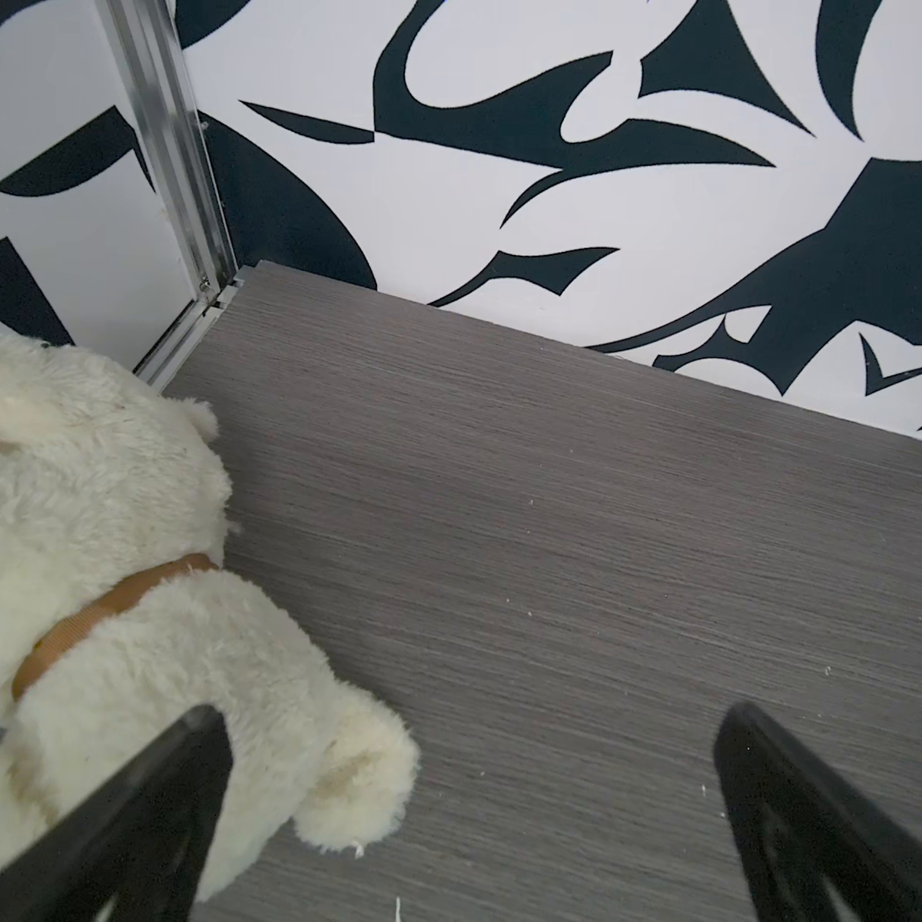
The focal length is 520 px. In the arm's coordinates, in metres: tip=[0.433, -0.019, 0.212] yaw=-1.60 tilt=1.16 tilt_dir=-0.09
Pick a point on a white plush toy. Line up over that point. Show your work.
White plush toy: pixel (1, 529)
Going straight down, the gripper lands at: (407, 835)
Offset right in the picture ≈ -0.162 m
Offset up in the picture ≈ 0.078 m
Picture right, in the arm's axes = (cos(yaw), sin(yaw)) = (cos(-1.60), sin(-1.60)) = (-0.029, -1.000)
Picture up, in the arm's axes = (-sin(yaw), cos(yaw)) = (1.000, -0.029)
Move = offset right * picture right + offset up * picture up = -0.162 * (-0.029, -1.000) + 0.078 * (1.000, -0.029) = (0.083, 0.160) m
New position = tip + move = (0.433, -0.019) + (0.083, 0.160) = (0.516, 0.141) m
Length of the move = sqrt(0.083^2 + 0.160^2) = 0.180 m
Lined up before moving (within 0.02 m)? 0.180 >= 0.02, so no
